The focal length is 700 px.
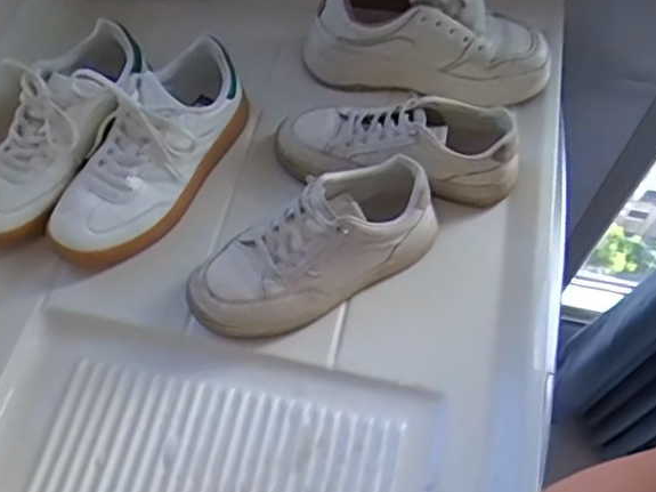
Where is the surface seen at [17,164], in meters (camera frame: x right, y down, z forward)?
(-0.278, -0.072, 0.620)

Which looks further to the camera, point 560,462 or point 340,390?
point 560,462

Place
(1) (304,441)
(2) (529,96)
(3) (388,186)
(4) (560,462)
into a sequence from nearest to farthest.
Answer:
(1) (304,441), (3) (388,186), (2) (529,96), (4) (560,462)

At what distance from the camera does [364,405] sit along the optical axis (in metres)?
0.579

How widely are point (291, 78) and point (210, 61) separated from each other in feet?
0.426

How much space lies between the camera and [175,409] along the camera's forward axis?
0.585m

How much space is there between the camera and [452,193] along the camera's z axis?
670mm

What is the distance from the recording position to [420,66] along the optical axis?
709 mm

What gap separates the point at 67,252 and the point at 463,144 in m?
0.392

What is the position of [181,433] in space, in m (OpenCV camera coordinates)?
(-0.121, 0.155, 0.576)

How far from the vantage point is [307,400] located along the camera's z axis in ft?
1.906

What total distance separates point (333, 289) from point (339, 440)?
0.124 metres

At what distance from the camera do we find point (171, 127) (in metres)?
0.612

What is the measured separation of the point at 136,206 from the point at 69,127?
0.301 ft

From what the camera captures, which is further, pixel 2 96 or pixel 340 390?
pixel 2 96

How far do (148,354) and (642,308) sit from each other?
795mm

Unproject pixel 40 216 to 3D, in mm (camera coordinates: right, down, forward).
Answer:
(-255, -26, 616)

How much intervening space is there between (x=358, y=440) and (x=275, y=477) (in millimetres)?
73

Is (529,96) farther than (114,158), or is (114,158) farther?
(529,96)

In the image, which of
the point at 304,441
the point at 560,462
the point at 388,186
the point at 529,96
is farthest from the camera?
the point at 560,462

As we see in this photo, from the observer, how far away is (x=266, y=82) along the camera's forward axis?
797mm

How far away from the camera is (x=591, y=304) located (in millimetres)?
1463

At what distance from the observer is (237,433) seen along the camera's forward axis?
57.7cm
